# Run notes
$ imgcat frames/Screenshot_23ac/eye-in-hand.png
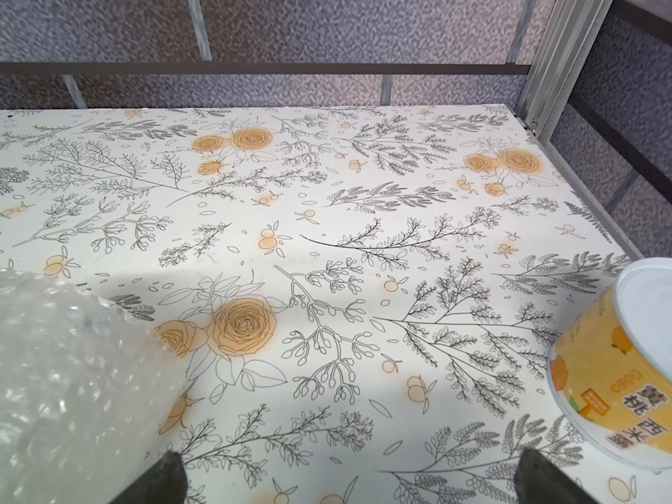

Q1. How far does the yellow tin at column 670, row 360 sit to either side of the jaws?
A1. 12.8 centimeters to the right

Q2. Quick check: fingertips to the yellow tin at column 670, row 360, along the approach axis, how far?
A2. Around 4.4 centimeters

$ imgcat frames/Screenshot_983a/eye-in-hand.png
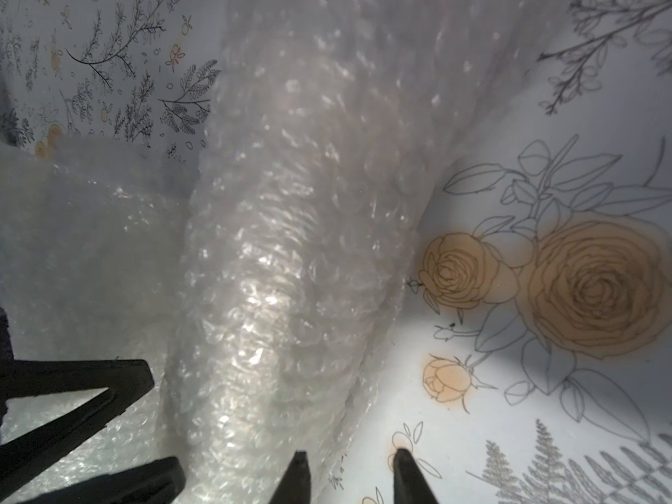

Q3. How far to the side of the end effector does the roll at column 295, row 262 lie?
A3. 1.4 centimeters to the left

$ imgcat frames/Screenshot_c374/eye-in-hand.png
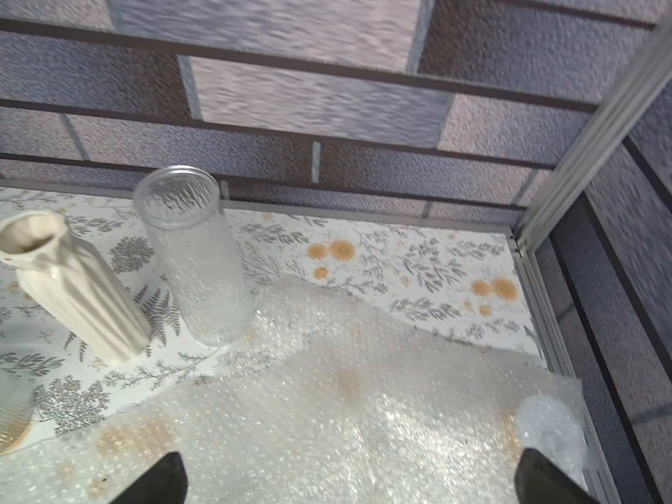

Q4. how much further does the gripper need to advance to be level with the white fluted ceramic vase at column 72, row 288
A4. Around 19.1 centimeters

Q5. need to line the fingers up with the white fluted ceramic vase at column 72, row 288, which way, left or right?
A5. Left

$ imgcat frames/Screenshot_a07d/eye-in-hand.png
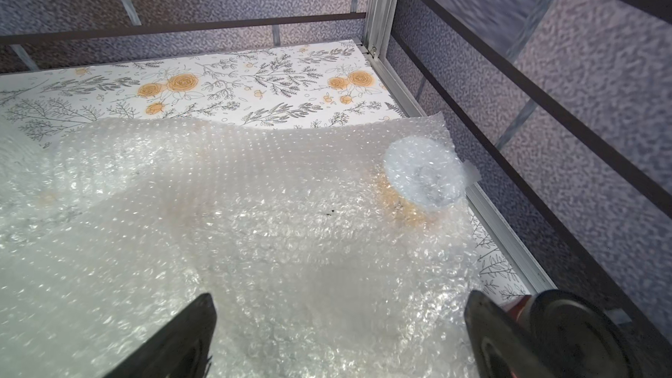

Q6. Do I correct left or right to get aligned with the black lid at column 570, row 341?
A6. Right

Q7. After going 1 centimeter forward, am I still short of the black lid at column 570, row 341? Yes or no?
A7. Yes

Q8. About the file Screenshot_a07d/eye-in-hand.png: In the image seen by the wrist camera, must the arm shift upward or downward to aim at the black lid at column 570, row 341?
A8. Down

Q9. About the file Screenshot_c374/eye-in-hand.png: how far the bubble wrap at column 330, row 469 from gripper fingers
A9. Around 30.3 centimeters

